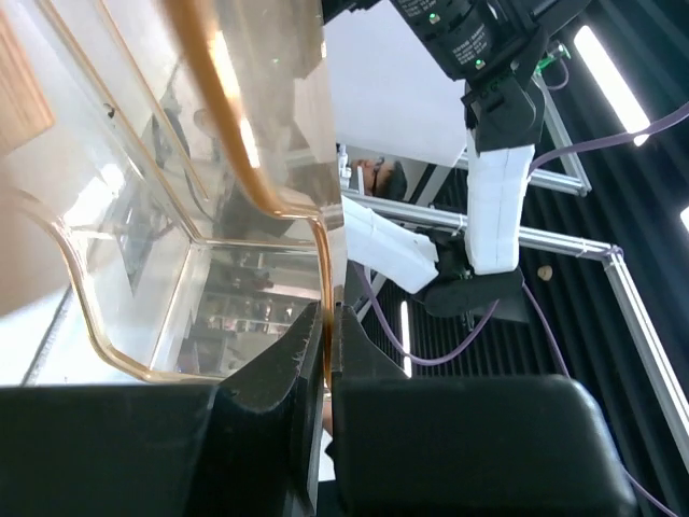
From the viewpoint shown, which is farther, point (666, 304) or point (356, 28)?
point (666, 304)

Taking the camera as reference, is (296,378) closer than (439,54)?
Yes

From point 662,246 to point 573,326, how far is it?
985 mm

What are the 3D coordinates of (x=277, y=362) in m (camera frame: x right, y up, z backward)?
(-0.015, -0.022, -0.090)

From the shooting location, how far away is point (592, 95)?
3021 mm

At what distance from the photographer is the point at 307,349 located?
0.324 feet

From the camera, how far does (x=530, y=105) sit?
1.199ft

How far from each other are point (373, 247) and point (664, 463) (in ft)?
9.035

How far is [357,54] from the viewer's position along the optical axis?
3.093 feet

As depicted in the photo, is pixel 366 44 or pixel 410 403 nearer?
pixel 410 403

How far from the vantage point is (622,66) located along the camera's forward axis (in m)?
2.812

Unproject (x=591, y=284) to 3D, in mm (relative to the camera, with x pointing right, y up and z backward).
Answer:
(1724, -183, -2970)

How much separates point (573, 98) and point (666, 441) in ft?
7.867

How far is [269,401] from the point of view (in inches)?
2.62

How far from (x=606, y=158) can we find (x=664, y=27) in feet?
2.655

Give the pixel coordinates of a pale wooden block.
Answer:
(16, 92)

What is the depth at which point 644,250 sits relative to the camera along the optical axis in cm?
250.7

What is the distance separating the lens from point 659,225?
2379 millimetres
